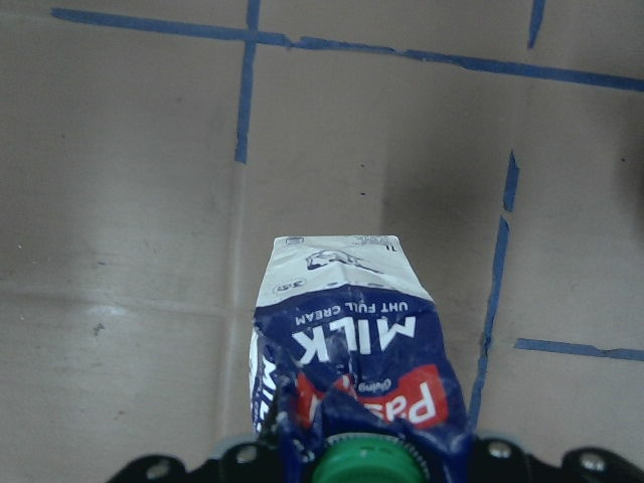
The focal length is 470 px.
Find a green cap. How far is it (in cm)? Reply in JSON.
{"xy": [363, 458], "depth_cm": 10.9}
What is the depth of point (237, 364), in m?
0.43
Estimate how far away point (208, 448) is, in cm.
44.0
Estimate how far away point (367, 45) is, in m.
0.38
